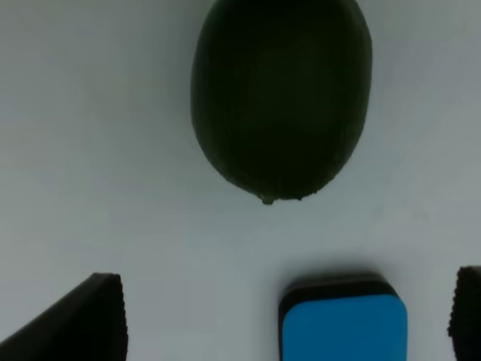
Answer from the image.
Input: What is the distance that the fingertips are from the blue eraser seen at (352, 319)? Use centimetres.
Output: 9.6 centimeters
